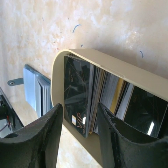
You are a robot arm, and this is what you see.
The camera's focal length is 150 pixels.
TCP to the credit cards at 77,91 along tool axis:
0.9 inches
